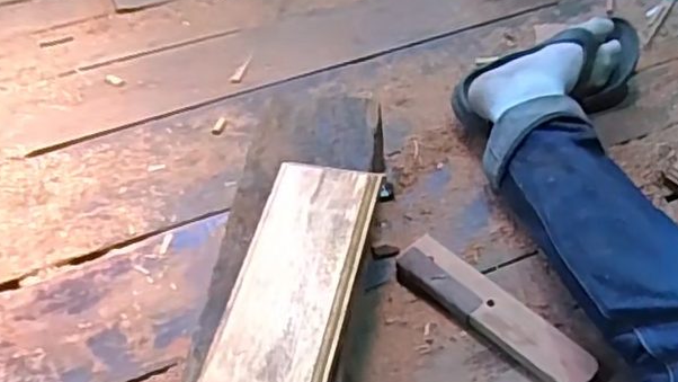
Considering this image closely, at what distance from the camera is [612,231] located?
63.9 centimetres

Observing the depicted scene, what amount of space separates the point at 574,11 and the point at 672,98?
222 mm

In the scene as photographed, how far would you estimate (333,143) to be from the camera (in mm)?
804

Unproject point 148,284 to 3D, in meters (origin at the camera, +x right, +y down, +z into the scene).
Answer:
(-0.199, 0.104, 0.812)

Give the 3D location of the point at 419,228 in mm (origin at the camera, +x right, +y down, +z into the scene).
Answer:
(97, 44, 822)

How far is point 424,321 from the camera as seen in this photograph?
74.9 centimetres

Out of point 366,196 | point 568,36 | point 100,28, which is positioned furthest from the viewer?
point 100,28

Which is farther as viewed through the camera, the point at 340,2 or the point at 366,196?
the point at 340,2

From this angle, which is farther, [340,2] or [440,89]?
[340,2]

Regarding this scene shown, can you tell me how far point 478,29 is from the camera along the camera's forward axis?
105.3 cm

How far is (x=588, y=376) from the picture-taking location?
65.6cm

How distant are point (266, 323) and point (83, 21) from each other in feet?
2.206

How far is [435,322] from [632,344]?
23.2 cm

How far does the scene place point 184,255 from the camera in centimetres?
83.2

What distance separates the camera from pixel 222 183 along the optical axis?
0.899m

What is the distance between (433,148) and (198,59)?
362 millimetres

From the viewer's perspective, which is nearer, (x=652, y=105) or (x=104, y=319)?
(x=104, y=319)

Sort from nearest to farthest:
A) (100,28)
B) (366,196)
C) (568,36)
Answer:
(366,196)
(568,36)
(100,28)

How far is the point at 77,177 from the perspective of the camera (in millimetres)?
931

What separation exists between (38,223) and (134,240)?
0.114m

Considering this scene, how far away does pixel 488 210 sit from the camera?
32.80 inches

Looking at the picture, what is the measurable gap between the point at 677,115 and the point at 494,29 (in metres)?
0.302

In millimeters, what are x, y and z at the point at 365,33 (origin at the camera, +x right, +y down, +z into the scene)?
(46, -233, 1078)
